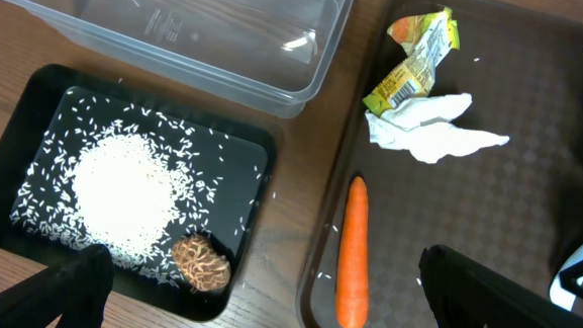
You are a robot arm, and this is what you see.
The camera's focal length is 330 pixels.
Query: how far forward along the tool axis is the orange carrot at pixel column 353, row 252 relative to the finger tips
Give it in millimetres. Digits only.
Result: 168
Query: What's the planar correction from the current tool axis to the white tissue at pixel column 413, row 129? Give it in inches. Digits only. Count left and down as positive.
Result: (-5.7, 2.2)
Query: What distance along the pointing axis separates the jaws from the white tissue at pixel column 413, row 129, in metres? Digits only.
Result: 0.230
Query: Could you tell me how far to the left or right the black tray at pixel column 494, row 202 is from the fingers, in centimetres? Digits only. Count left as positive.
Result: -23.5
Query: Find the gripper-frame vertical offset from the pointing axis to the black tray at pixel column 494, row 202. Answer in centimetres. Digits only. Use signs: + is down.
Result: 13.0
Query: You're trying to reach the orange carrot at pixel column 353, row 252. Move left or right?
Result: right
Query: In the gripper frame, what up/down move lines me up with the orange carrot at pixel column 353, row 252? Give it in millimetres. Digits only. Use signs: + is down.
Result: 158
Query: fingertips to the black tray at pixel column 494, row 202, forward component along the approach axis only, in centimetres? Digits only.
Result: 20.9
